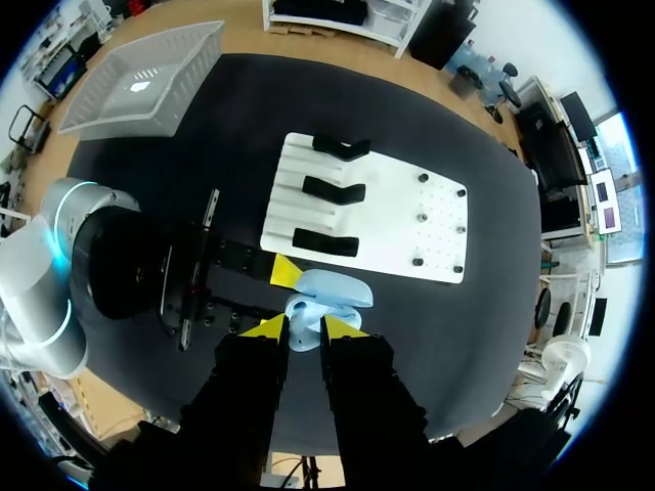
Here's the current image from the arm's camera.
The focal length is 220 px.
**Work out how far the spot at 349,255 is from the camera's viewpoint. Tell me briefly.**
The range from the camera to the spot at 349,255 is 22.3 cm.

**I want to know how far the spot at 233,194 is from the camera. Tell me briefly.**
From the viewpoint of this photo, the spot at 233,194 is 25.2 cm away.

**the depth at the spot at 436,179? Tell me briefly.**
The z-distance from the camera to the spot at 436,179 is 28.4 cm.

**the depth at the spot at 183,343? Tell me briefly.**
The distance from the camera to the spot at 183,343 is 13.7 cm.

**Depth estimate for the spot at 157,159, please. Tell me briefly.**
Looking through the camera, the spot at 157,159 is about 24.2 cm away.

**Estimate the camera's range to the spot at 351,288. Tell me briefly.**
Measured from the camera, the spot at 351,288 is 12.4 cm away.

